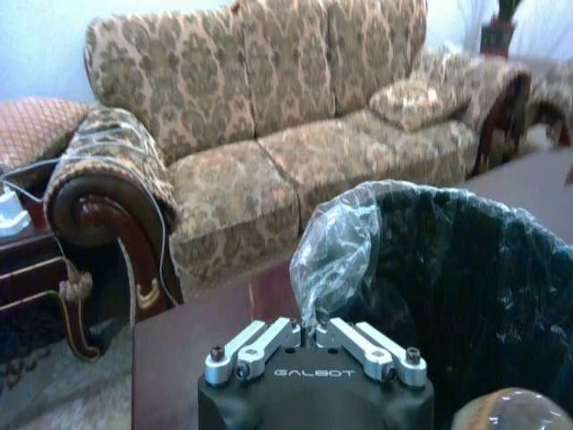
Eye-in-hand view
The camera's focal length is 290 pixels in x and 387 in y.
**Question:** depth from camera for pixel (281, 257)
Measure in feet. A rough figure will do.
**Answer:** The range from the camera to pixel (281, 257) is 4 feet.

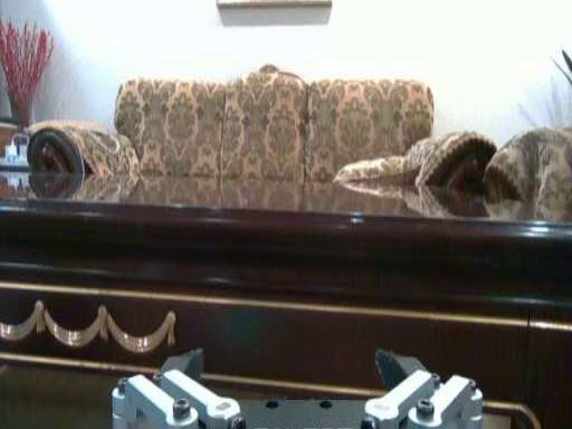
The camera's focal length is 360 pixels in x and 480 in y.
**Question:** depth from camera for pixel (398, 313)
Measure in feet. A rough figure will do.
**Answer:** The range from the camera to pixel (398, 313) is 2 feet.

